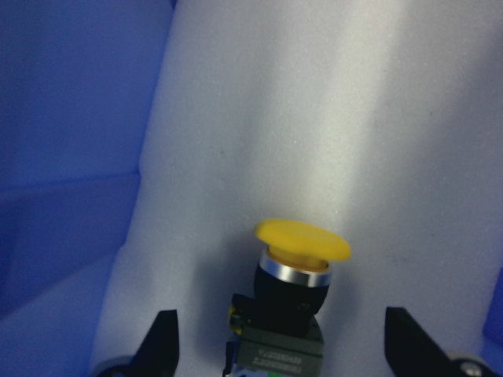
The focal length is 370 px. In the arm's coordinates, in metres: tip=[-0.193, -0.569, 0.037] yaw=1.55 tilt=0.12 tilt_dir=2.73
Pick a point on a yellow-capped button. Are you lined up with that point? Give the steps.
Yellow-capped button: at (299, 245)
Spot straight below the gripper: (279, 320)
Offset right in the image ≈ 0.007 m
Offset up in the image ≈ 0.034 m
Image right, in the arm's axes = (cos(yaw), sin(yaw)) = (cos(1.55), sin(1.55)) = (0.021, 1.000)
Image up, in the arm's axes = (-sin(yaw), cos(yaw)) = (-1.000, 0.021)
Move = offset right * image right + offset up * image up = 0.007 * (0.021, 1.000) + 0.034 * (-1.000, 0.021) = (-0.034, 0.008) m
Goal = tip + move = (-0.193, -0.569) + (-0.034, 0.008) = (-0.227, -0.561) m
Length of the move = sqrt((-0.034)^2 + 0.008^2) = 0.035 m
Lined up (within 0.02 m)? 0.035 >= 0.02, so no
